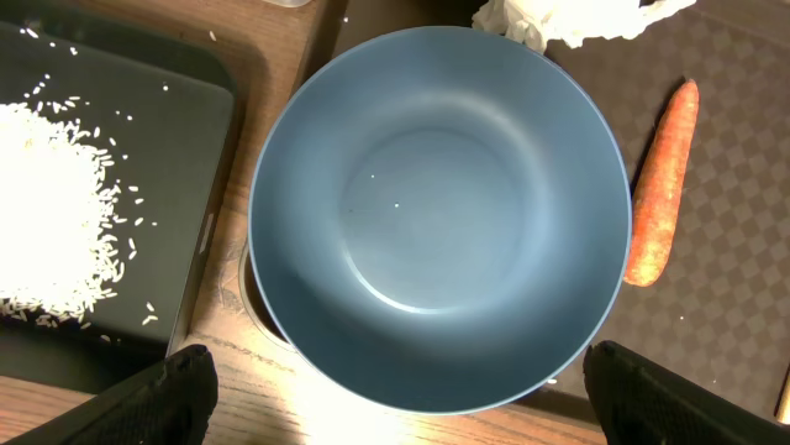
<question>Which side of the image, left or right, is nearer to the carrot?</question>
<answer>Right.</answer>
<question>From the camera's view, which side of the gripper is the white tissue not on, left or right?</question>
<answer>Left.</answer>
<question>Suppose the frame were flipped horizontally; would the carrot then be rightward of the white tissue?</question>
<answer>No.</answer>
<question>Looking from the bottom of the picture upward, is the carrot seen later than the white tissue?</question>
<answer>No.</answer>
